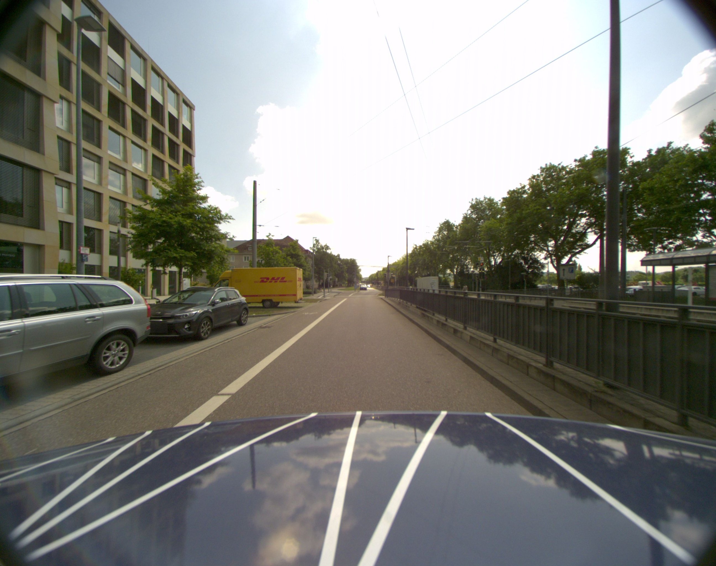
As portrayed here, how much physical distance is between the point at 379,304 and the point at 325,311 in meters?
5.75

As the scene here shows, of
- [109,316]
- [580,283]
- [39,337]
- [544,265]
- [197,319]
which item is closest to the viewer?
[39,337]

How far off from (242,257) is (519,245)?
206ft

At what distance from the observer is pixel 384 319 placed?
1193 centimetres

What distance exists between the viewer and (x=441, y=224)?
2830 inches

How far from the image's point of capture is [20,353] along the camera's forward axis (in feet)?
10.8

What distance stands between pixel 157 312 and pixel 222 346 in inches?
75.2

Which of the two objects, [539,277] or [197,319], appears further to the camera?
[539,277]

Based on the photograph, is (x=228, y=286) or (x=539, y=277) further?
(x=539, y=277)

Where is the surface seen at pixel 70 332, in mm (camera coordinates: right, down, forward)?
(-4463, 724, 3878)

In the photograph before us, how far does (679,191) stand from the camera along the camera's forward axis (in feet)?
59.4

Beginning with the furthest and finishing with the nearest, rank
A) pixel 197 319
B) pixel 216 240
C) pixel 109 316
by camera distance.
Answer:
pixel 216 240, pixel 197 319, pixel 109 316

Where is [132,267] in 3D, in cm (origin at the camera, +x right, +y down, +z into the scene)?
(-2637, -218, 2918)

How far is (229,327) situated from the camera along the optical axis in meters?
8.81

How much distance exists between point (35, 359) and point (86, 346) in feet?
2.16

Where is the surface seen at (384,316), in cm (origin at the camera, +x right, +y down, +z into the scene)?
(135, 159, 1324)

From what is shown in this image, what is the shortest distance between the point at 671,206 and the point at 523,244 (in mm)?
11936

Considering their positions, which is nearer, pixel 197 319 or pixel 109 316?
pixel 109 316

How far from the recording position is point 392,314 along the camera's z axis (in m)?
14.1

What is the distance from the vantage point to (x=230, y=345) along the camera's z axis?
24.5 ft

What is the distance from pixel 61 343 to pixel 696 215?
3209 centimetres

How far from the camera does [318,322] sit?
11406 millimetres

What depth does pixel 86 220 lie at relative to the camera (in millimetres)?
24245
